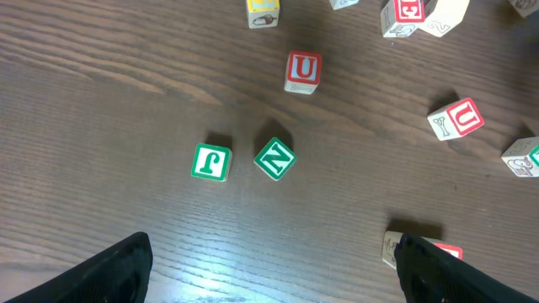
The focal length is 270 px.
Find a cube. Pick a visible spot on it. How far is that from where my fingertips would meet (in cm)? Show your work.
Where the fingertips would meet: pixel (268, 248), depth ≈ 9.5 cm
Cube: pixel (304, 63), depth ≈ 25.5 cm
Ahead = object depth - fingertip depth = 25.5 - 9.5 = 16.0 cm
Right of the fingertips ≈ 3.2 cm
Down from the fingertips ≈ -11.6 cm
Straight-line distance = sqrt(ahead^2 + right^2 + down^2) = sqrt(16.0^2 + 3.2^2 + (-11.6)^2) = 20.0 cm
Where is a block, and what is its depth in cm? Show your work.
Location: (456, 120)
Opposite edges: (448, 105), (463, 135)
Span in the image = sqrt((463 - 448)^2 + (135 - 105)^2) = 34 px
Real span ≈ 3.2 cm
Distance = focal length * real span / span in the image = 270 * 3.2 / 34 = 25.4 cm
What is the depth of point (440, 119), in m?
0.271
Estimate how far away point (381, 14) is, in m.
0.295
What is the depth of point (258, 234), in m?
0.270
